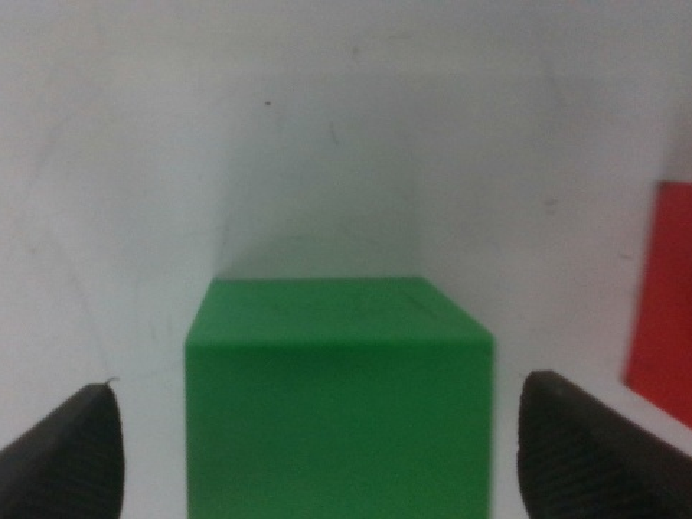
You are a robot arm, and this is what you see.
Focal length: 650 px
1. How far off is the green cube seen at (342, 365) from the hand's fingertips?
0.7 inches
